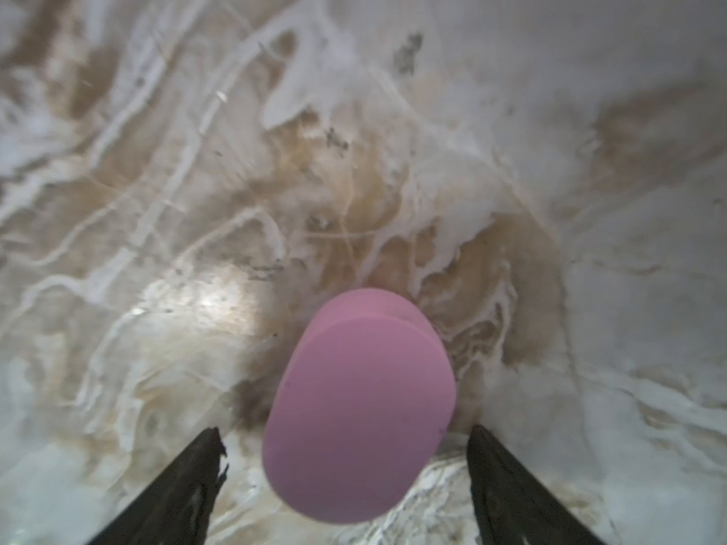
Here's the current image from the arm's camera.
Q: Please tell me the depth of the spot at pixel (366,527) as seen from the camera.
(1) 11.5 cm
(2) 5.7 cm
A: 1
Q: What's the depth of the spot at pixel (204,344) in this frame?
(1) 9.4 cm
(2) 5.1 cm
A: 1
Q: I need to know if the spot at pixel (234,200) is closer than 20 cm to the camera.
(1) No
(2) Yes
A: 2
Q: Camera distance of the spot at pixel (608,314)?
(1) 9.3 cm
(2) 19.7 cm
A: 1
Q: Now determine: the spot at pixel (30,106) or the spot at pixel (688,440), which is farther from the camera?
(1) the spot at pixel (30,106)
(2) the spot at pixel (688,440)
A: 2
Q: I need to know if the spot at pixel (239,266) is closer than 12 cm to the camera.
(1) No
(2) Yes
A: 2
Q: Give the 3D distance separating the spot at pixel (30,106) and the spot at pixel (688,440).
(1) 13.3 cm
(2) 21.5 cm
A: 2
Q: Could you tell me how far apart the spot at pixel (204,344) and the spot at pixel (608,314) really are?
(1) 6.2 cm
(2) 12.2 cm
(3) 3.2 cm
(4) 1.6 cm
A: 2
